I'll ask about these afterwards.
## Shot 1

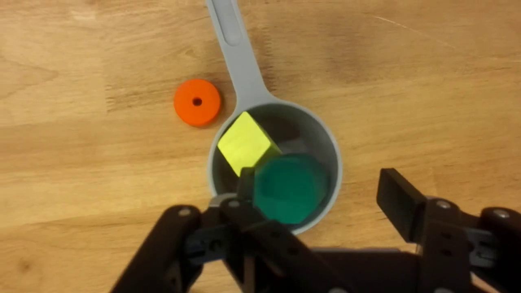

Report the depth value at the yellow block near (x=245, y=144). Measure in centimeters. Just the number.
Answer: 18.1
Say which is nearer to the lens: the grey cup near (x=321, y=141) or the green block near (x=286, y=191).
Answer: green block
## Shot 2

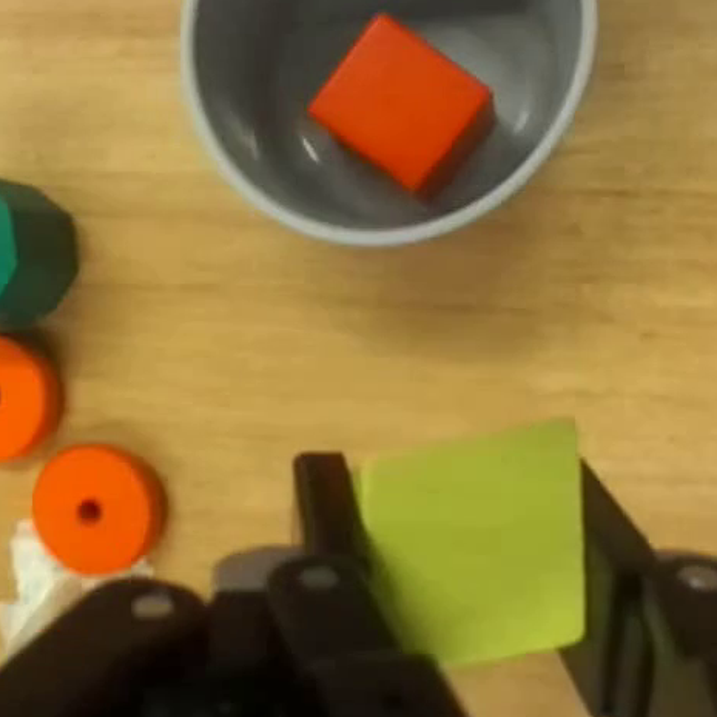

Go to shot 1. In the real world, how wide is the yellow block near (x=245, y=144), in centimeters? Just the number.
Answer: 3.0
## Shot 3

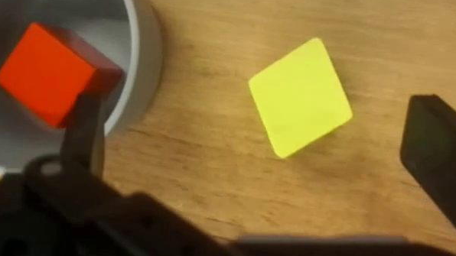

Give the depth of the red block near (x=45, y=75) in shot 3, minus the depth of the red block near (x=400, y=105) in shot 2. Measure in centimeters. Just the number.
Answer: -4.6
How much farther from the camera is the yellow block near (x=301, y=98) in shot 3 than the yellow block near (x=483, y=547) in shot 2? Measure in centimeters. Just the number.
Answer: 4.6
